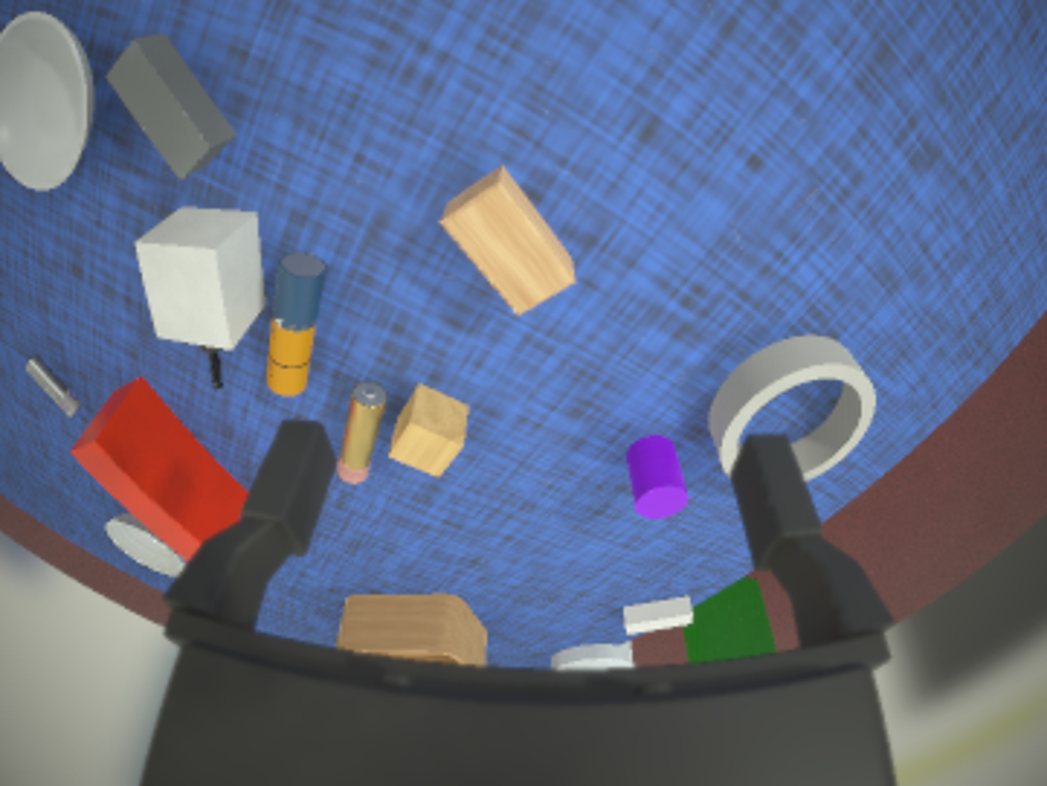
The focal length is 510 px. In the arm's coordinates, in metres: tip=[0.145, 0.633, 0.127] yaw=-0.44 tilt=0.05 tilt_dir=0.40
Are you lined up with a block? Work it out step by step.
Block: pixel (508, 242)
Spot straight below the gripper: (530, 249)
Offset right in the picture ≈ -0.008 m
Offset up in the picture ≈ 0.003 m
Picture right, in the arm's axes = (cos(yaw), sin(yaw)) = (cos(-0.44), sin(-0.44)) = (0.905, -0.426)
Picture up, in the arm's axes = (-sin(yaw), cos(yaw)) = (0.426, 0.905)
Move = offset right * picture right + offset up * picture up = -0.008 * (0.905, -0.426) + 0.003 * (0.426, 0.905) = (-0.006, 0.006) m
Target = tip + move = (0.145, 0.633) + (-0.006, 0.006) = (0.139, 0.639) m
Distance to move = sqrt((-0.006)^2 + 0.006^2) = 0.008 m
Lined up (within 0.02 m)? 0.008 < 0.02, so yes
